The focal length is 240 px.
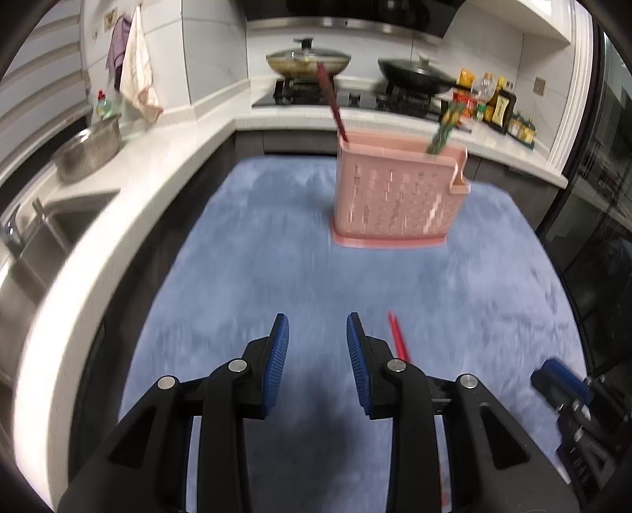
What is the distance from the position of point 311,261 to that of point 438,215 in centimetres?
18.8

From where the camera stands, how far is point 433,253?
0.337 metres

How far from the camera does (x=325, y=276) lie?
1.007ft

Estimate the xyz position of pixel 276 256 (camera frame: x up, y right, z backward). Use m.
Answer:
(-0.001, -0.054, -0.326)

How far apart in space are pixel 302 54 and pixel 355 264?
0.761 metres

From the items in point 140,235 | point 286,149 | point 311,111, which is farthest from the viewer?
point 286,149

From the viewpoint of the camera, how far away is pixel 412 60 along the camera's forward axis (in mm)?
811

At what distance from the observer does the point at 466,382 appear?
63 mm

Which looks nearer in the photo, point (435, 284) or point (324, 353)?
point (324, 353)

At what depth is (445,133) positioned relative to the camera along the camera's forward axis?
10.00 inches

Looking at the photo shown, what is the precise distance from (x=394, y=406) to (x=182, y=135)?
2.247 ft

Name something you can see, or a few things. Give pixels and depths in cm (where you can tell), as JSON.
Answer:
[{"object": "blue mat", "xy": [277, 276], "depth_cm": 30.4}, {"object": "sink", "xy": [32, 245]}, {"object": "pink slotted utensil holder", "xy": [395, 197], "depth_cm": 27.9}, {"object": "loose red chopstick", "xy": [399, 339], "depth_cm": 24.8}, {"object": "steel colander", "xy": [89, 148]}, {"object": "white counter", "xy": [130, 190], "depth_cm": 34.0}]

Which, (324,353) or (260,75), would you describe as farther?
(260,75)

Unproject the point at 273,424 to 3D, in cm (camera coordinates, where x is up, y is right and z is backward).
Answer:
(-16.1, -4.2, -19.0)

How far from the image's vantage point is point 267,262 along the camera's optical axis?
12.54 inches

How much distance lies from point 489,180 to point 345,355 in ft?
2.713

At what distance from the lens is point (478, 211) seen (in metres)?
0.417

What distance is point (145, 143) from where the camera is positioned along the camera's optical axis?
0.506 m
